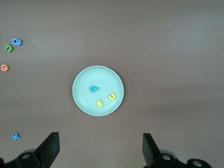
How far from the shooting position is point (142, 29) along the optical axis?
535 mm

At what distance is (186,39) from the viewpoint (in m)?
0.54

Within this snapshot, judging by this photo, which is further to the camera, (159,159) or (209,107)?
(209,107)

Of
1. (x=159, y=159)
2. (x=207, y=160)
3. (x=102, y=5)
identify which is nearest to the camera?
(x=159, y=159)

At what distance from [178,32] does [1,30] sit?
0.67 m

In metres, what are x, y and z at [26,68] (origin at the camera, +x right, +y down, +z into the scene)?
(-0.342, -0.063, 0.567)

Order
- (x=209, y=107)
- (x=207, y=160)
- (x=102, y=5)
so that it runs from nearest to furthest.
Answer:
1. (x=102, y=5)
2. (x=209, y=107)
3. (x=207, y=160)

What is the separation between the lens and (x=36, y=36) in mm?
546

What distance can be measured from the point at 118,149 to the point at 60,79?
0.39 meters

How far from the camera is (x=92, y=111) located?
57.8 centimetres

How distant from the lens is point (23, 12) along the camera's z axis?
20.95 inches

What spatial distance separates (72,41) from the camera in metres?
0.55

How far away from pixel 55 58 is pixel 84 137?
1.155ft

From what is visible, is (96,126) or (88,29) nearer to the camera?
(88,29)

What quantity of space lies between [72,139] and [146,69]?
0.43 m

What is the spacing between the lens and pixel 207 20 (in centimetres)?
52.6

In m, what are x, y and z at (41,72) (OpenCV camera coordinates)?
(-0.285, -0.044, 0.569)

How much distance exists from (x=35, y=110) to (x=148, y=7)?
0.61 meters

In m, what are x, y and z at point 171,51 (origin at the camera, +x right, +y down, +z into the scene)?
(0.229, -0.124, 0.546)

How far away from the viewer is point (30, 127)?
60.9cm

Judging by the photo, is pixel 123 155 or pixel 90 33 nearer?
pixel 90 33

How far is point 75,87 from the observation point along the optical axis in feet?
1.83

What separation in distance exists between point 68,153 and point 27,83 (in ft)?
1.15
